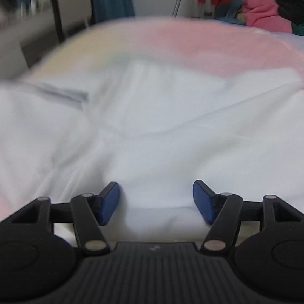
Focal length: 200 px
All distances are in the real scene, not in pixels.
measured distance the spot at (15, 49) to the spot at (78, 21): 0.495 m
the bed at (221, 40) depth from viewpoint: 0.390 m
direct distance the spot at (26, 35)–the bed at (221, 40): 1.291 m
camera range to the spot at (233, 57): 0.340 m
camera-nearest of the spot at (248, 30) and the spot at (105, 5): The spot at (248, 30)
